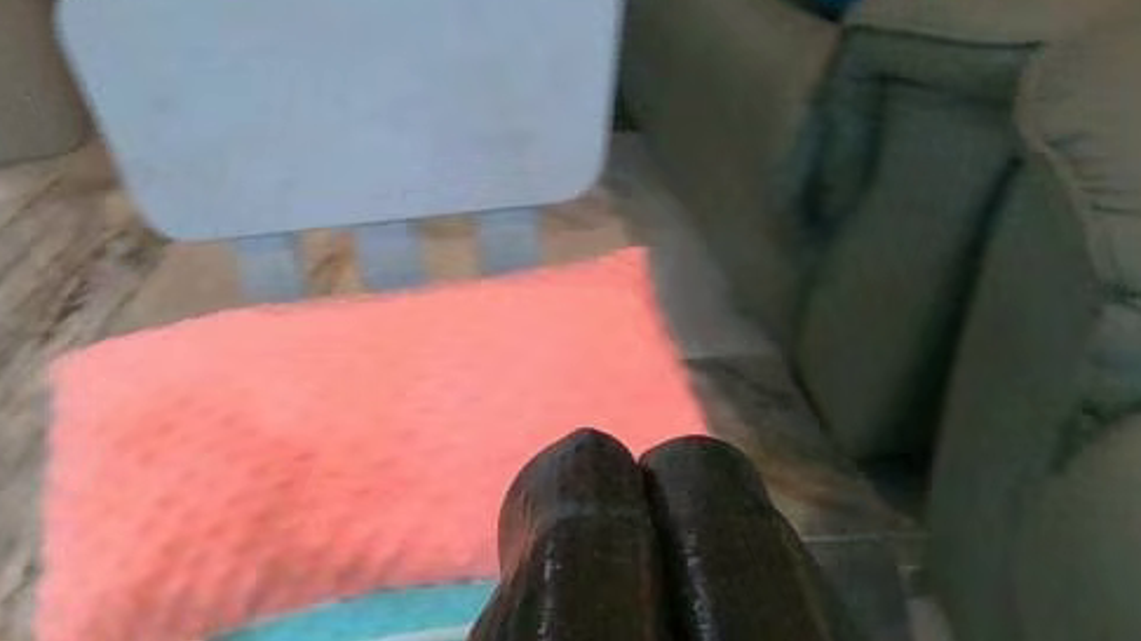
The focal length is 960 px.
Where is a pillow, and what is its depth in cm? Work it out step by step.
Position in the image: (336, 437)
Opposite edges: (42, 526), (678, 358)
Size in the image = √((678 - 42)² + (526 - 358)²) = 658 px
Real size ≈ 41.0 cm
Depth = focal length × real size / size in the image = 960 × 41.0 / 658 = 59.8 cm
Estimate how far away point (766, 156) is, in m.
0.992
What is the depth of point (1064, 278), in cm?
62.8
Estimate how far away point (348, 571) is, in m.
0.560
